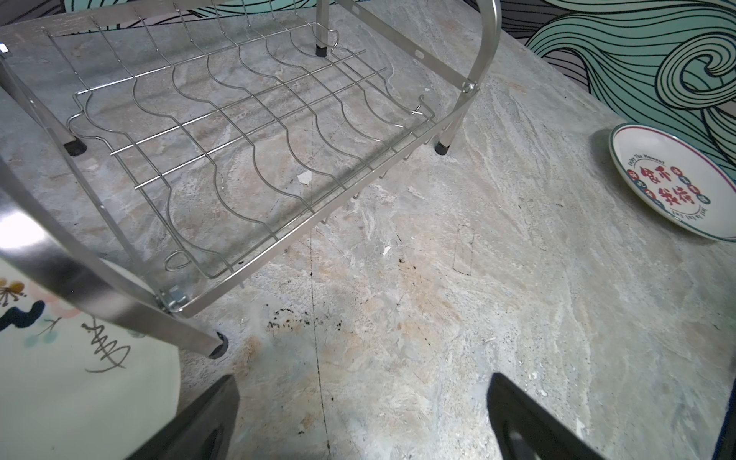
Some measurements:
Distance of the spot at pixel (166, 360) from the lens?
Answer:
~6.4 in
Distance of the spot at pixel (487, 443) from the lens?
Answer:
~7.4 in
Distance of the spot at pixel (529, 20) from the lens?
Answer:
~22.2 in
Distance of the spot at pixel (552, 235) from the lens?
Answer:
~11.6 in
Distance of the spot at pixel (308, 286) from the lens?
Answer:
~8.6 in
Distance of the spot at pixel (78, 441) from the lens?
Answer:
~5.8 in
